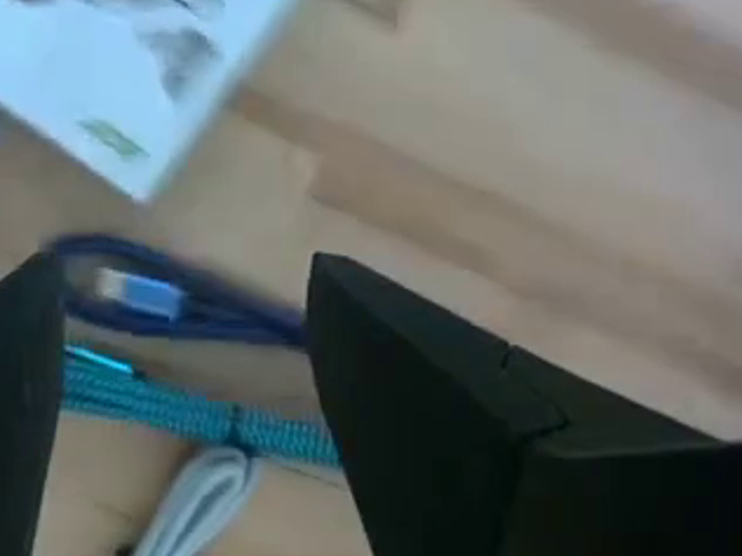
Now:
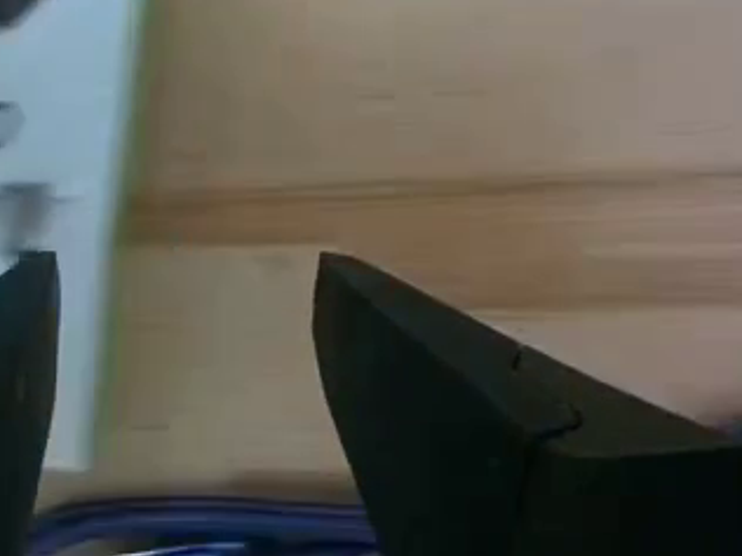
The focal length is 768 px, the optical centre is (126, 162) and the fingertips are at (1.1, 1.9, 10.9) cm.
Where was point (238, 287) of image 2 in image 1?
[264, 157]
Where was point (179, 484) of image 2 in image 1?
[175, 245]
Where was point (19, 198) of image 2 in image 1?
[193, 42]
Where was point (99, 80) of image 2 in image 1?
[264, 7]
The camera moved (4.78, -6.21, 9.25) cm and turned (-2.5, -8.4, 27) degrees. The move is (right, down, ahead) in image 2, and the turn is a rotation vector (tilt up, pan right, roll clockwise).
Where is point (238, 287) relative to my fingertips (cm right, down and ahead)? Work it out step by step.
Same point in image 1: (264, 157)
Lens distortion: small
Without the rotation = (264, 157) rotated by (2.5, 8.4, -27) degrees = (354, 32)
Disparity in y = 32 - 287 = -255 px
Pixels from centre = 32 - 162 = -130 px
Depth = (focal length * move down - pixels from centre * move ahead) / disparity = (768 * (-6.21) - (-130) * 9.25) / (-255) = (-4769.28 - (-1202.5)) / (-255) = -3566.78 / (-255) = 14.0 cm
Right of the camera = (x - centre x) * depth / focal length = (238 - 126) * 14.0 / 768 = 2.0 cm
Down from the camera = (y - centre y) * depth / focal length = (287 - 162) * 14.0 / 768 = 2.3 cm
Offset = (right, down, depth) - fingertips = (2.0, 2.3, 14.0) - (1.1, 1.9, 10.9) = (0.9, 0.4, 3.1) cm
Between the fingers? no
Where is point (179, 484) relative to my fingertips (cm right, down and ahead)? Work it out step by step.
Same point in image 1: (175, 245)
Lens distortion: small
Without the rotation = (175, 245) rotated by (2.5, 8.4, -27) degrees = (311, 156)
Disparity in y = 156 - 484 = -328 px
Pixels from centre = 156 - 162 = -6 px
Depth = (focal length * move down - pixels from centre * move ahead) / disparity = (768 * (-6.21) - (-6) * 9.25) / (-328) = (-4769.28 - (-55.5)) / (-328) = -4713.78 / (-328) = 14.4 cm
Right of the camera = (x - centre x) * depth / focal length = (179 - 126) * 14.4 / 768 = 1.0 cm
Down from the camera = (y - centre y) * depth / focal length = (484 - 162) * 14.4 / 768 = 6.0 cm
Offset = (right, down, depth) - fingertips = (1.0, 6.0, 14.4) - (1.1, 1.9, 10.9) = (-0.1, 4.1, 3.5) cm
Between the fingers? no
